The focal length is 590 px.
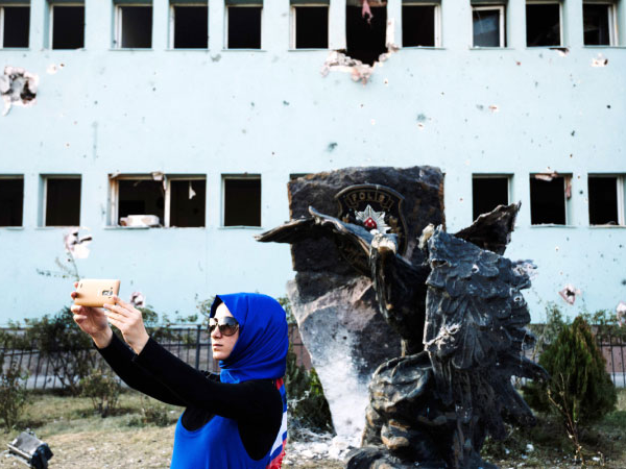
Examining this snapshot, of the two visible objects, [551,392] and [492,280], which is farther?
[551,392]

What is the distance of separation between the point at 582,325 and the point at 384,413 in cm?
393

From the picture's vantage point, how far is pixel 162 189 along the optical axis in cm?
1108

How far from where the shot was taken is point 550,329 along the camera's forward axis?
8606mm

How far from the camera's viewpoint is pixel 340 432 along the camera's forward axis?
551cm

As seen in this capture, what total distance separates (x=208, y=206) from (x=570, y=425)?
693cm

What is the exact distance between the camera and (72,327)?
884 centimetres

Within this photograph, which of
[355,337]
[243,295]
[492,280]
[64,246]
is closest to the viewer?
[243,295]

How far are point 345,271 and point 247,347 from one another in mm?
3792

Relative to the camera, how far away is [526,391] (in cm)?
639

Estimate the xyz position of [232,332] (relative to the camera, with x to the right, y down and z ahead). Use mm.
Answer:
(-265, 323, 1917)

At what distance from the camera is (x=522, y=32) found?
415 inches

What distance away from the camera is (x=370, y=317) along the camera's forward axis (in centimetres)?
538

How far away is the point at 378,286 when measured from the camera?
3.33 meters

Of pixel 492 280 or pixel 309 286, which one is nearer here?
pixel 492 280

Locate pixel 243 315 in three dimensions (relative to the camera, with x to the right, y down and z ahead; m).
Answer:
(-0.23, 0.26, 1.92)

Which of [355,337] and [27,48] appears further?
[27,48]

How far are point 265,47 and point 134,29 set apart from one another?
3004 mm

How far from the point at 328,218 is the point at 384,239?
3.19 feet

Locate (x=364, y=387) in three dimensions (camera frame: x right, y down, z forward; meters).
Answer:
(0.47, 1.40, 5.36)

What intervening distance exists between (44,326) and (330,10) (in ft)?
23.9

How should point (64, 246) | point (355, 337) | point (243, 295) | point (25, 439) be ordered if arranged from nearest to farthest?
point (243, 295)
point (25, 439)
point (355, 337)
point (64, 246)

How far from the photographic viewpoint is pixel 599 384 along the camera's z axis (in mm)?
5784
